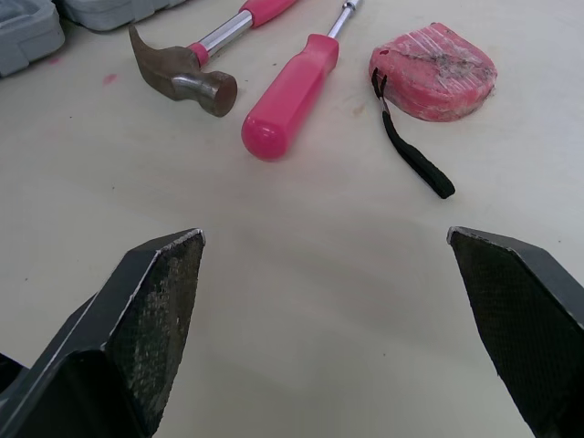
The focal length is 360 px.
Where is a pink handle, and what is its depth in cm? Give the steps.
Position in the image: (272, 125)
Opposite edges: (273, 83), (311, 108)
Size in the image = √((311 − 273)² + (108 − 83)²) = 45 px
Real size ≈ 2.1 cm
Depth = focal length × real size ÷ size in the image = 360 × 2.1 ÷ 45 = 16.8 cm
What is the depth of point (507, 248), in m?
0.08
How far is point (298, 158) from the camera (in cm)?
16.4
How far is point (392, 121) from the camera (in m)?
0.18
